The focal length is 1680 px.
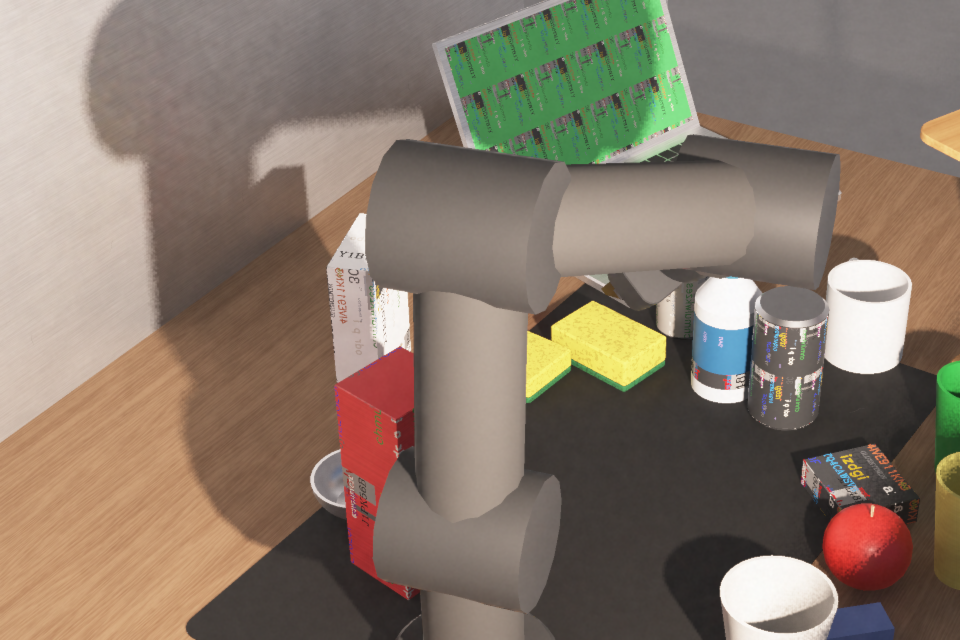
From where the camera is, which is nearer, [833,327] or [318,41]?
[833,327]

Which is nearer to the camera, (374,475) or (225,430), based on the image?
(374,475)

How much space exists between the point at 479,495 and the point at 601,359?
48.6 cm

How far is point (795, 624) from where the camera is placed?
51.21 inches

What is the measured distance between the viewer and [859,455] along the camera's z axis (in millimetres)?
1478

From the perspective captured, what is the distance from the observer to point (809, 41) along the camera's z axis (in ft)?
14.391

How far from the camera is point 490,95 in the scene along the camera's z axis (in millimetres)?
1856

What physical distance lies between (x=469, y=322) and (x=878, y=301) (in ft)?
2.310

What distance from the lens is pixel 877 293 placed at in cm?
166.0

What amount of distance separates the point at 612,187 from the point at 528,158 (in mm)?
75

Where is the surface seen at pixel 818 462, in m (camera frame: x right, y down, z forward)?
(0.297, 0.125, 1.472)

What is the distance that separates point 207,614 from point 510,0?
3.422 ft

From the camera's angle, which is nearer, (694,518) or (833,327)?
(694,518)

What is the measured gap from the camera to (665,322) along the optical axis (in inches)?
66.02

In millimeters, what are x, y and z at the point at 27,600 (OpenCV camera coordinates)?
(-376, 233, 1396)

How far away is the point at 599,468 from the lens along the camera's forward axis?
4.978 ft

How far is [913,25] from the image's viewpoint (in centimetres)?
445.1
